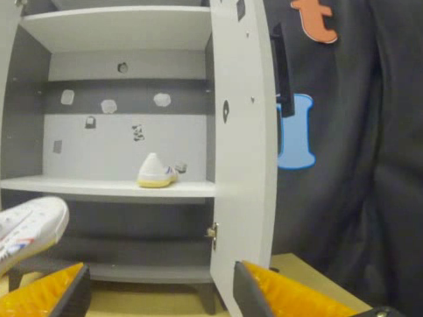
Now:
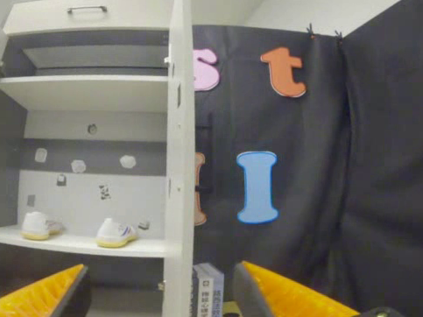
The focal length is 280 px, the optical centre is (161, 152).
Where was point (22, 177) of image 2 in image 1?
[47, 121]
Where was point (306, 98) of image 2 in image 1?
[338, 45]
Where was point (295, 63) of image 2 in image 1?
[325, 11]
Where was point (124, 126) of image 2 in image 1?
[157, 64]
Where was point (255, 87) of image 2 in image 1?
[287, 32]
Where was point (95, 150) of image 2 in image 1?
[127, 89]
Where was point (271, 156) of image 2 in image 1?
[307, 99]
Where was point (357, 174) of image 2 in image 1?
[390, 125]
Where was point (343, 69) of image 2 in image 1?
[372, 22]
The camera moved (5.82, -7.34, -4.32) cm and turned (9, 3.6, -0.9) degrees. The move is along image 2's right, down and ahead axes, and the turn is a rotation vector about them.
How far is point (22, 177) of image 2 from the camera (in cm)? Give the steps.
In image 1: (47, 121)
Lens distortion: too large to triangulate
Depth ≈ 83.7 cm
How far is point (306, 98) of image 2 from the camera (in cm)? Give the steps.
In image 1: (338, 45)
Lens distortion: too large to triangulate
Depth ≈ 108.3 cm
